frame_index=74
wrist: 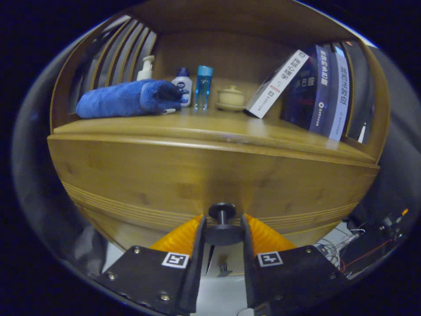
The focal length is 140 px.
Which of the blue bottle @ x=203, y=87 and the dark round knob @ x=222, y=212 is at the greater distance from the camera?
the blue bottle
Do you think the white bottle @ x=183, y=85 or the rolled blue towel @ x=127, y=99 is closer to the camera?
the rolled blue towel
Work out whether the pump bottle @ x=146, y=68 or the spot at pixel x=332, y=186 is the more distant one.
the pump bottle @ x=146, y=68
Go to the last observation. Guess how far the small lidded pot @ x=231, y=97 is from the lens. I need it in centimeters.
33.5 cm
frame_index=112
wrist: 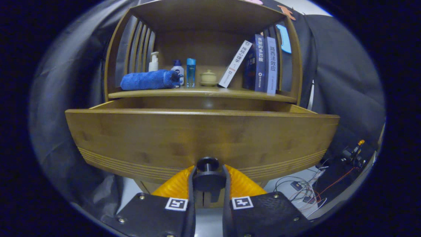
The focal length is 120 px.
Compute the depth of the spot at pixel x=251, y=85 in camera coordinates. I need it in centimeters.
45.4 cm
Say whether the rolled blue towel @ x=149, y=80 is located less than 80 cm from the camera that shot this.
yes
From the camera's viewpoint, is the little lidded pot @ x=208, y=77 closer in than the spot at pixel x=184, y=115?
no
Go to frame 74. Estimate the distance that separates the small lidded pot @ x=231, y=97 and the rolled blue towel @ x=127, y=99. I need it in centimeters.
26.0 cm
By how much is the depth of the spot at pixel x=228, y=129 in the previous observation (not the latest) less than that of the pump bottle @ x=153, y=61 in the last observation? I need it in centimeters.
34.1 cm
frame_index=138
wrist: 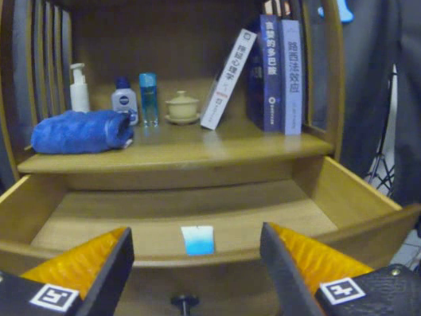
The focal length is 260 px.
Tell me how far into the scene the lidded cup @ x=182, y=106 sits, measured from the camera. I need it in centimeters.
58.8 cm
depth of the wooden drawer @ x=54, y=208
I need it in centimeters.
41.8 cm
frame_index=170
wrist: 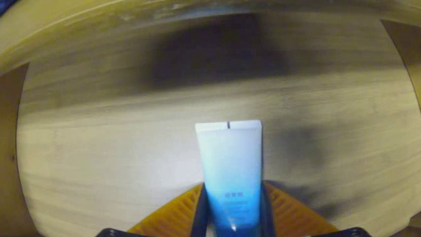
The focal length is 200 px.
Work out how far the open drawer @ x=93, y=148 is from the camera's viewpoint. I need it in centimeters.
16.9 cm
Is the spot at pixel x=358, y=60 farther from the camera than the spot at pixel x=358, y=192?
yes
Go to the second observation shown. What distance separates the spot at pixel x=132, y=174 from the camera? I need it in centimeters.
14.7 cm
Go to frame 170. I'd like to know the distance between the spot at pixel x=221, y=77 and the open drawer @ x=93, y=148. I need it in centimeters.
14.0 cm
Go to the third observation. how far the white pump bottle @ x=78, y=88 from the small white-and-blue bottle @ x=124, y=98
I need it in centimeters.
11.7 cm
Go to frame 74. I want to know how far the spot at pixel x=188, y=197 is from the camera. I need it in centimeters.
13.1 cm
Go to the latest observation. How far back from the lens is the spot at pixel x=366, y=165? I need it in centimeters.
13.4 cm
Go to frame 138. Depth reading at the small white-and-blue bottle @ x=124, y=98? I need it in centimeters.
58.7 cm
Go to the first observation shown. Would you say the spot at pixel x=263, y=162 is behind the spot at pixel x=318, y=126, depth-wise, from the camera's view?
no
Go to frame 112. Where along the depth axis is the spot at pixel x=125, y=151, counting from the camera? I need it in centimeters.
13.6 cm
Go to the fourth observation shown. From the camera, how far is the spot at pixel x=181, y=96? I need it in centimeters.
17.3 cm
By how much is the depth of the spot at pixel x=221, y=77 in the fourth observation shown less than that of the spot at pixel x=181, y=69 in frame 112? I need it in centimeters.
35.5 cm
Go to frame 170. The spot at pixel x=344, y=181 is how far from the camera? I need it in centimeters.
13.4 cm
